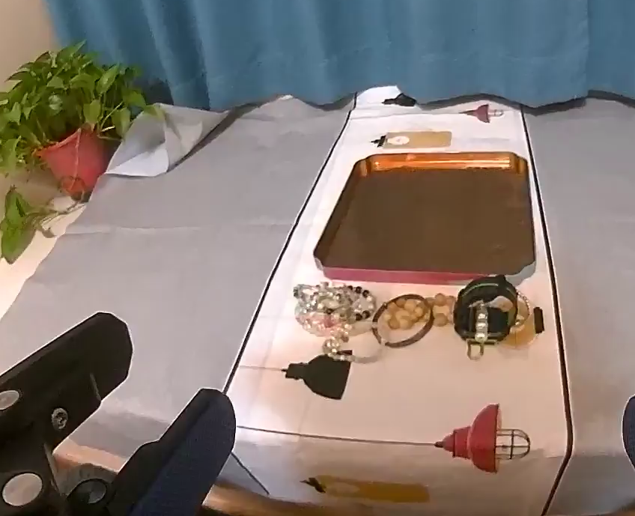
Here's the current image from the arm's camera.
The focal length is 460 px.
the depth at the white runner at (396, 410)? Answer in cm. 38.3 centimeters
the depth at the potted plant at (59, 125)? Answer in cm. 77.5 centimeters
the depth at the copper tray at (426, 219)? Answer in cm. 56.8 centimeters
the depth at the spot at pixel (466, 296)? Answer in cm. 40.0 centimeters
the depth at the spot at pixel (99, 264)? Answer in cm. 68.1 centimeters
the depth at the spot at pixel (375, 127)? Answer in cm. 79.2 centimeters
